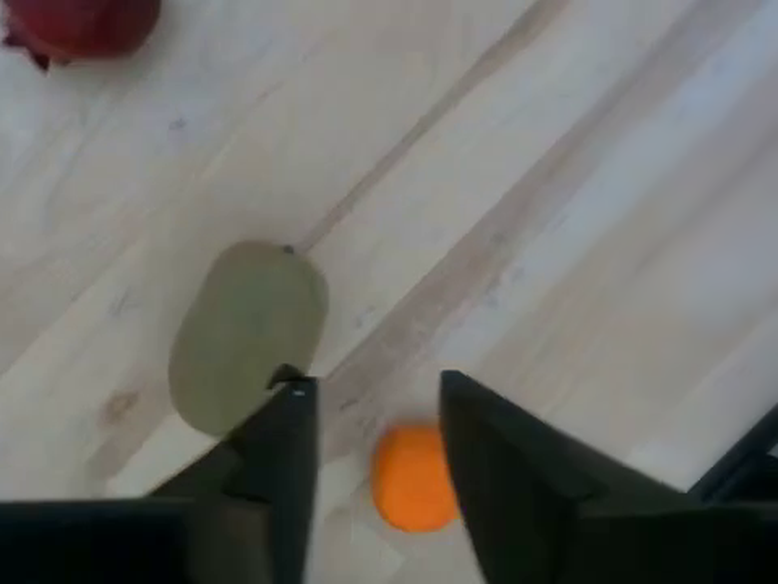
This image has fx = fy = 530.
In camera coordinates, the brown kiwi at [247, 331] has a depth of 18.7 centimetres.
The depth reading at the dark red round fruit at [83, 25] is 14.6 centimetres.
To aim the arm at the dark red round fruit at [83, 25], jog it 7.9 centimetres left and 7.7 centimetres up.
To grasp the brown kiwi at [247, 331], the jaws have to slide left.
